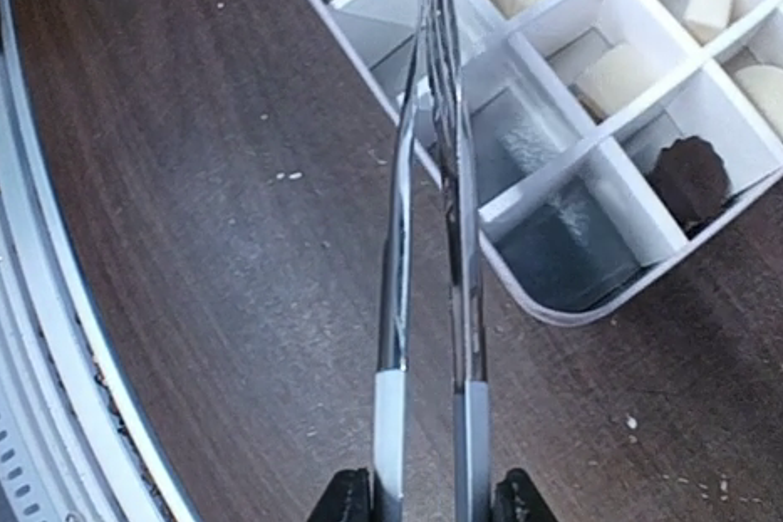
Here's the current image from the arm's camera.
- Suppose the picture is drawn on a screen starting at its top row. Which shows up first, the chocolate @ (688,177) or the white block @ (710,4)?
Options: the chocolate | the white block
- the white block
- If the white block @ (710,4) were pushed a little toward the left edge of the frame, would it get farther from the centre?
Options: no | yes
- no
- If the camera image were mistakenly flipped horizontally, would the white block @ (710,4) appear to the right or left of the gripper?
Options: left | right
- left
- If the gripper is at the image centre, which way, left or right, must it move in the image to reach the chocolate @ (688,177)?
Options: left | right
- right
